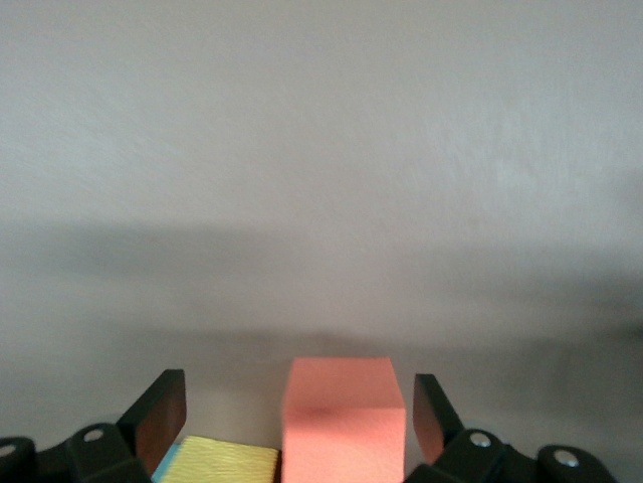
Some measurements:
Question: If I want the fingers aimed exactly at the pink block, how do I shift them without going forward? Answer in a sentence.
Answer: Relative to where the gripper currently aims, the pink block lies 19 mm to the right and 14 mm down.

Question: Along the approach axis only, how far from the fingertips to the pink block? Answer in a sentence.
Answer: The pink block lies ahead of the gripper tips, along the gripper axis, by 11 mm.

